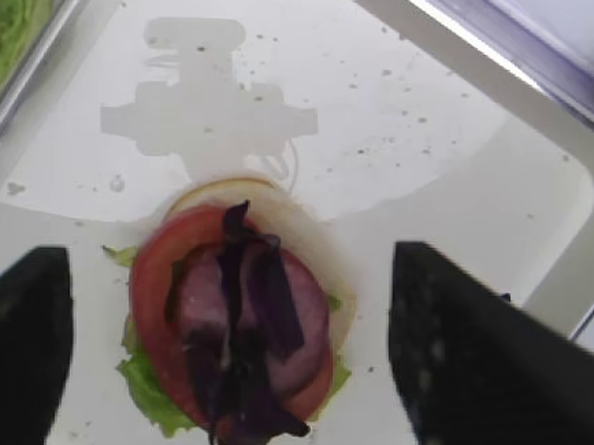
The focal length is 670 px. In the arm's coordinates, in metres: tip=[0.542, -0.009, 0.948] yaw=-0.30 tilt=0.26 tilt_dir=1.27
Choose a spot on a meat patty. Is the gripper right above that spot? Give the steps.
Meat patty: at (203, 308)
Going straight down, the gripper lands at: (226, 160)
Error right in the image ≈ -0.009 m
Error up in the image ≈ -0.047 m
Image right, in the arm's axes = (cos(yaw), sin(yaw)) = (cos(-0.30), sin(-0.30)) = (0.955, -0.296)
Image up, in the arm's axes = (-sin(yaw), cos(yaw)) = (0.296, 0.955)
Move = error right × image right + error up × image up = -0.009 × (0.955, -0.296) + (-0.047) × (0.296, 0.955) = (-0.023, -0.042) m
Goal = tip + move = (0.542, -0.009) + (-0.023, -0.042) = (0.519, -0.051) m
Length of the move = √((-0.023)² + (-0.042)²) = 0.048 m
Lined up (within 0.02 m)? 0.048 ≥ 0.02, so no
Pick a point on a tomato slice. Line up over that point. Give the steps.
Tomato slice: at (196, 226)
Going straight down, the gripper lands at: (226, 160)
Error right in the image ≈ -0.012 m
Error up in the image ≈ -0.020 m
Image right, in the arm's axes = (cos(yaw), sin(yaw)) = (cos(-0.30), sin(-0.30)) = (0.955, -0.296)
Image up, in the arm's axes = (-sin(yaw), cos(yaw)) = (0.296, 0.955)
Move = error right × image right + error up × image up = -0.012 × (0.955, -0.296) + (-0.020) × (0.296, 0.955) = (-0.017, -0.016) m
Goal = tip + move = (0.542, -0.009) + (-0.017, -0.016) = (0.525, -0.025) m
Length of the move = √((-0.017)² + (-0.016)²) = 0.023 m
Lined up to begin with (within 0.02 m)? 0.023 ≥ 0.02, so no
